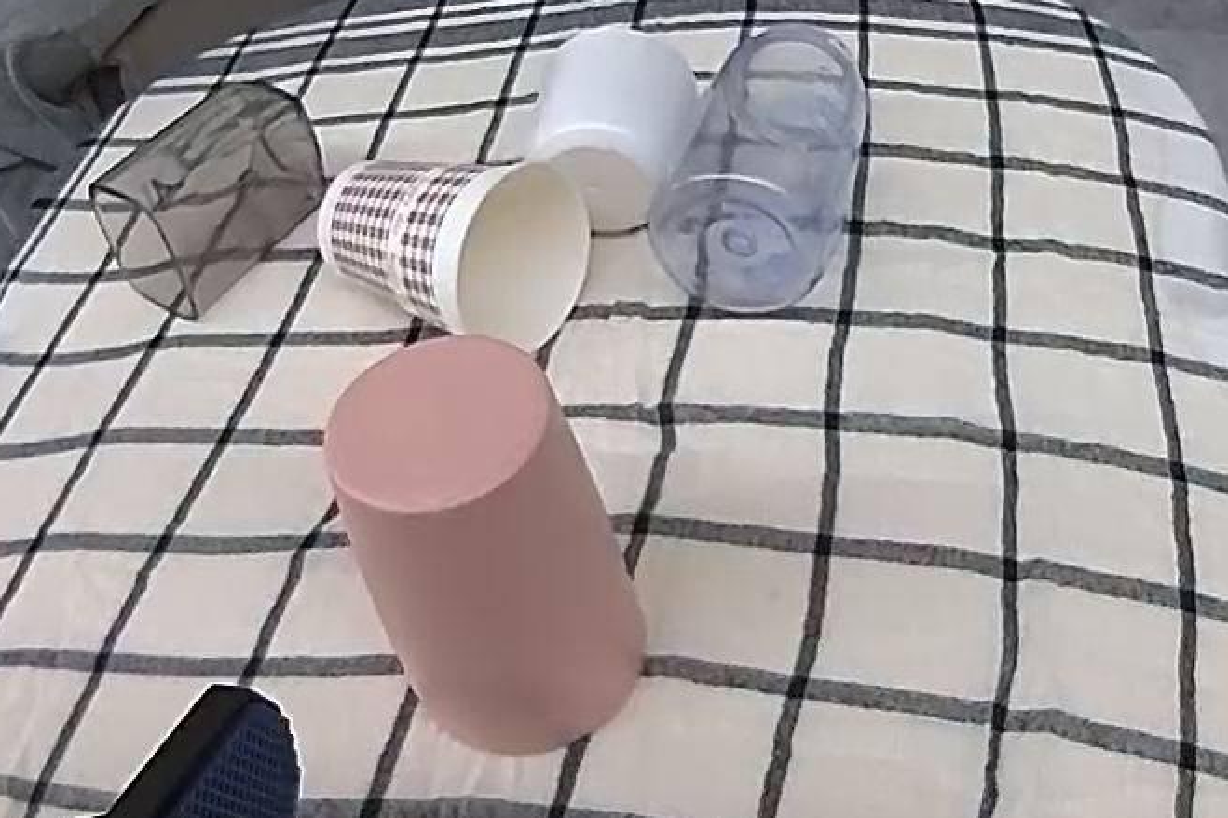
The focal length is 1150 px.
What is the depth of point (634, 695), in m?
0.328
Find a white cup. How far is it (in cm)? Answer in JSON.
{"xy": [615, 99], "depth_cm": 44.5}
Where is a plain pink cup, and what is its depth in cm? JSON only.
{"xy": [459, 479], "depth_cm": 25.3}
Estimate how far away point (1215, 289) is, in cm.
43.6
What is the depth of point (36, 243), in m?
0.504
